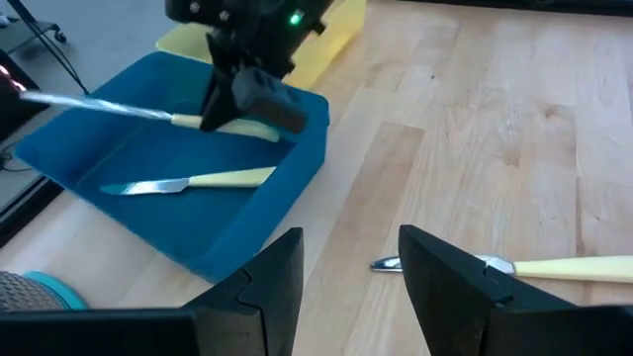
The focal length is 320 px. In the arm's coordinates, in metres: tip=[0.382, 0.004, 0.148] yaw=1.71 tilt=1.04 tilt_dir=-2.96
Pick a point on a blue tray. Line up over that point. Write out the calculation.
Blue tray: pixel (208, 225)
Spot straight below the gripper: (350, 344)
Offset right in the picture ≈ -0.128 m
Offset up in the picture ≈ 0.106 m
Picture right, in the arm's axes = (cos(yaw), sin(yaw)) = (cos(1.71), sin(1.71)) = (-0.139, 0.990)
Picture up, in the arm's axes = (-sin(yaw), cos(yaw)) = (-0.990, -0.139)
Move = offset right · picture right + offset up · picture up = -0.128 · (-0.139, 0.990) + 0.106 · (-0.990, -0.139) = (-0.087, -0.141) m
Target = tip + move = (0.382, 0.004) + (-0.087, -0.141) = (0.295, -0.137) m
Length of the move = √((-0.087)² + (-0.141)²) = 0.166 m
Lined up before moving (within 0.02 m)? 0.166 ≥ 0.02, so no
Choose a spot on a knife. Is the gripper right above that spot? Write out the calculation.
Knife: pixel (249, 178)
Spot straight below the gripper: (350, 344)
Offset right in the picture ≈ -0.089 m
Offset up in the picture ≈ 0.149 m
Picture right, in the arm's axes = (cos(yaw), sin(yaw)) = (cos(1.71), sin(1.71)) = (-0.139, 0.990)
Picture up, in the arm's axes = (-sin(yaw), cos(yaw)) = (-0.990, -0.139)
Move = offset right · picture right + offset up · picture up = -0.089 · (-0.139, 0.990) + 0.149 · (-0.990, -0.139) = (-0.135, -0.109) m
Target = tip + move = (0.382, 0.004) + (-0.135, -0.109) = (0.247, -0.105) m
Length of the move = √((-0.135)² + (-0.109)²) = 0.174 m
Lined up (within 0.02 m)? 0.174 ≥ 0.02, so no
